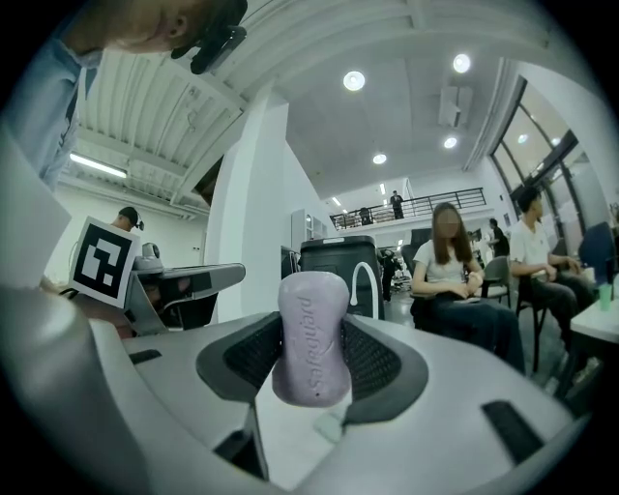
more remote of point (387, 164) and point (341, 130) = point (387, 164)
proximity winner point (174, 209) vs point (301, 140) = point (174, 209)
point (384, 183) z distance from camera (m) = 5.23
